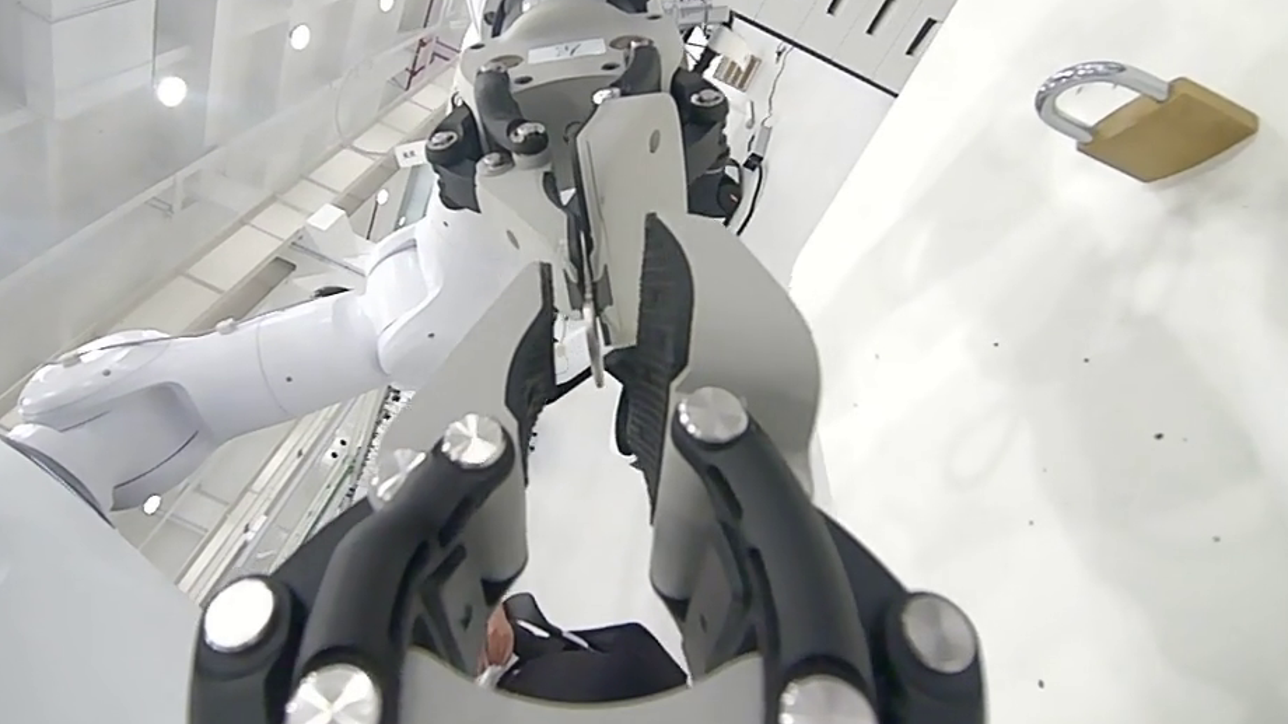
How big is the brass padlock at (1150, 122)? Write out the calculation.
True span ≈ 6.3 cm
Edges: (1054, 74), (1215, 155)
Span in pixels = √((1215 - 1054)² + (155 - 74)²) = 180 px
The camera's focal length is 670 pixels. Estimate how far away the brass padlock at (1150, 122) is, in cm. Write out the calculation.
Distance from the camera = focal length × true span / span in pixels = 670 × 6.3 / 180 = 23.4 cm
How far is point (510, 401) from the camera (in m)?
0.10
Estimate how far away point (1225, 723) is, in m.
0.16
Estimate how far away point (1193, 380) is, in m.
0.21
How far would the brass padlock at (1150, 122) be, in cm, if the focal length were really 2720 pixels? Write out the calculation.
Distance from the camera = focal length × true span / span in pixels = 2720 × 6.3 / 180 = 95.2 cm
